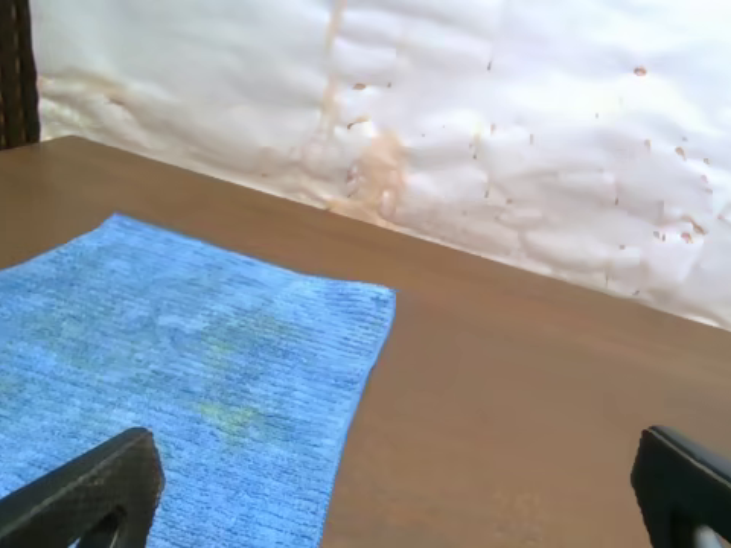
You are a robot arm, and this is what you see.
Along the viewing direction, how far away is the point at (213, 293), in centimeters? Roughly 42.6 centimeters.
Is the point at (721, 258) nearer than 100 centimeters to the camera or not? Yes.
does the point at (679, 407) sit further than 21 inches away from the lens No.
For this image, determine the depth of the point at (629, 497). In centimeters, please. Looks like 32.6 centimeters.
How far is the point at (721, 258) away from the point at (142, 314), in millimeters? My estimate is 610 millimeters.
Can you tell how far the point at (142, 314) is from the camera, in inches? 15.1 inches from the camera.
